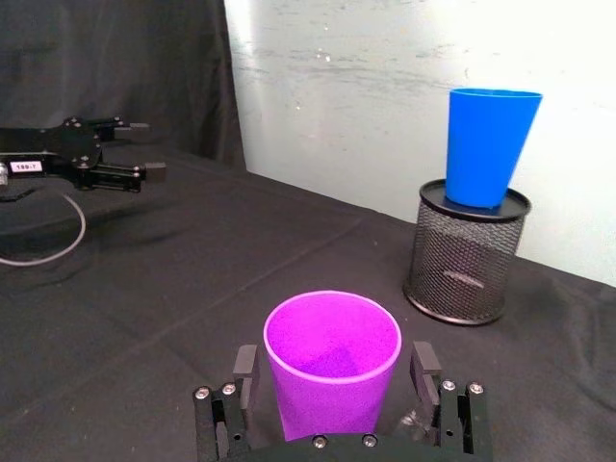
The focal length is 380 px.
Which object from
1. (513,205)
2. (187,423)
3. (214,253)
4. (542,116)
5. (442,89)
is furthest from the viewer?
(442,89)

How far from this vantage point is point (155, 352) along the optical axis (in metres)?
0.28

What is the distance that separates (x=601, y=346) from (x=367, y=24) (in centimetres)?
69.0

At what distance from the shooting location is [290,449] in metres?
0.10

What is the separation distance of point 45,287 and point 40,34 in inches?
22.08

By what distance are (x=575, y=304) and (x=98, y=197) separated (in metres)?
0.60

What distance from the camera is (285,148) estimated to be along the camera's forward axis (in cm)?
101.0

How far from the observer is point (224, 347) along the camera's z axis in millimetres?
282

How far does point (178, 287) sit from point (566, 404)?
1.027 ft

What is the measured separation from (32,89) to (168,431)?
2.414ft

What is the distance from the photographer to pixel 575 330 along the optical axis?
1.019 feet

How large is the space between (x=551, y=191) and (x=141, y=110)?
0.80 meters

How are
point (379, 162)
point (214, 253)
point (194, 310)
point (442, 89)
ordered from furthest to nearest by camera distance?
point (379, 162) > point (442, 89) > point (214, 253) > point (194, 310)

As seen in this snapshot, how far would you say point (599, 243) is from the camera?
62.4 centimetres

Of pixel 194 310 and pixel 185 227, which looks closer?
pixel 194 310

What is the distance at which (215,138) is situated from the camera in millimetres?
946

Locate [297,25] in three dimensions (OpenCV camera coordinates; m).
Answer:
(-0.022, -0.469, 0.857)

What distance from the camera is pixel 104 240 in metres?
0.43

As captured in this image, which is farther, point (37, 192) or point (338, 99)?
point (338, 99)

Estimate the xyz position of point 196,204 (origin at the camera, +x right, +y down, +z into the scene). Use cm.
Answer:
(-15.7, -3.8, 53.8)

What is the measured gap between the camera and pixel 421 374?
0.485 ft

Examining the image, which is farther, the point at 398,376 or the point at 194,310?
the point at 194,310

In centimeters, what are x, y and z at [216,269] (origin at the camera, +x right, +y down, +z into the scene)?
(-9.2, 3.8, 38.2)
